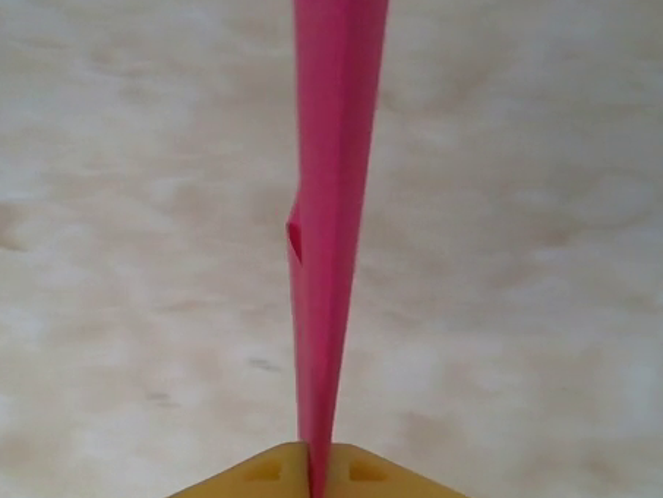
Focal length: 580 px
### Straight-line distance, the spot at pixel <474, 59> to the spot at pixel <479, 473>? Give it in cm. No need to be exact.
21 centimeters

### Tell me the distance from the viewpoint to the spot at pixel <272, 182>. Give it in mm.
300 millimeters

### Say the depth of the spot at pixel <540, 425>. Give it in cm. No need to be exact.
28 centimeters

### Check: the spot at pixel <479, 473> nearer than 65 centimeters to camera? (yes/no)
yes

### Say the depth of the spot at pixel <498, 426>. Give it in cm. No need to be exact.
28 centimeters

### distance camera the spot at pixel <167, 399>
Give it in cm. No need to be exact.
28 centimeters

